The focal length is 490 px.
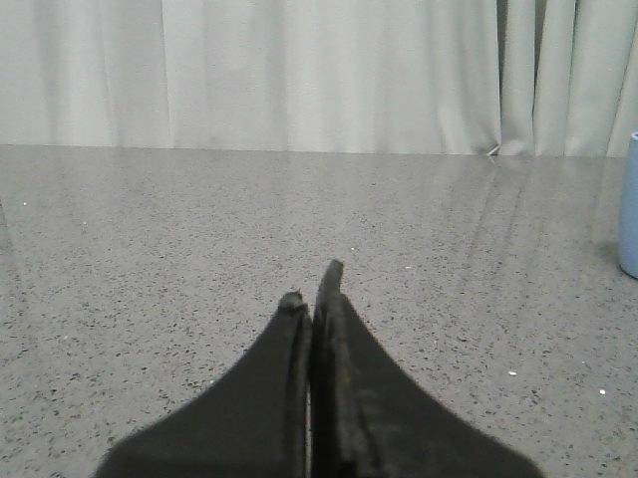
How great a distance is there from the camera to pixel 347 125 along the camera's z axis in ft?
2.576

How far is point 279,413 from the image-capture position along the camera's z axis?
0.066m

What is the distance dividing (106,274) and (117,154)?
423 mm

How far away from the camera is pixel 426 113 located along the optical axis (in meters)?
0.778

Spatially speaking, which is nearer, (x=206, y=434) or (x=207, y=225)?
(x=206, y=434)

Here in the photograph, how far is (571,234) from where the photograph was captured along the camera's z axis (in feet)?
1.540

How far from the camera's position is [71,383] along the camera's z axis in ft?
0.825

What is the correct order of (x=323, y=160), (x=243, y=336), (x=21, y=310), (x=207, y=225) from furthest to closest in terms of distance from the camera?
1. (x=323, y=160)
2. (x=207, y=225)
3. (x=21, y=310)
4. (x=243, y=336)

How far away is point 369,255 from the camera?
0.411 metres

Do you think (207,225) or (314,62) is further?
(314,62)

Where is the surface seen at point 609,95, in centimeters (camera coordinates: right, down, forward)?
(45.4, -19.1, 77.3)

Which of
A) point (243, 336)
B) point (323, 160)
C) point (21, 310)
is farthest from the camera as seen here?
point (323, 160)

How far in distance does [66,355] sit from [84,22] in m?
0.603

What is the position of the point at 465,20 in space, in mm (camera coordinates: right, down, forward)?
(213, -289, 723)

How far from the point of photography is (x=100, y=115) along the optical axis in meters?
0.765

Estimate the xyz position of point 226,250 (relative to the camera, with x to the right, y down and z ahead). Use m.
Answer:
(-0.079, 0.029, 0.416)

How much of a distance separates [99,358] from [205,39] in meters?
0.570

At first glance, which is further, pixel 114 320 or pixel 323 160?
pixel 323 160

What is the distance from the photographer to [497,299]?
0.346 meters

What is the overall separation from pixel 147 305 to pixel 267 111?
0.500 meters

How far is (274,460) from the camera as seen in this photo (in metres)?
0.055

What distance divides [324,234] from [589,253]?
23.1 centimetres

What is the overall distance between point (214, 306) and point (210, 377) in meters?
0.076
